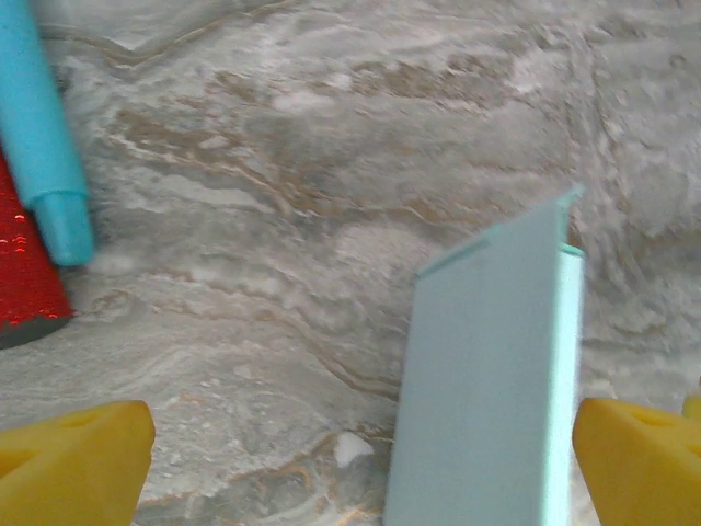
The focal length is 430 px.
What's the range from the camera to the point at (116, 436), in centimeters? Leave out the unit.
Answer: 8.1
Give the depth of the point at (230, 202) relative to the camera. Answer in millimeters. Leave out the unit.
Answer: 266
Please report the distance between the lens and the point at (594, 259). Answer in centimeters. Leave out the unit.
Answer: 29.0
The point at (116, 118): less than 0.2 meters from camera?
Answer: No.
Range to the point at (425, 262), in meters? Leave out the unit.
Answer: 0.274
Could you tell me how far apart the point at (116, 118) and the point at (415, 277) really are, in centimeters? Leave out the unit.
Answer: 21.3
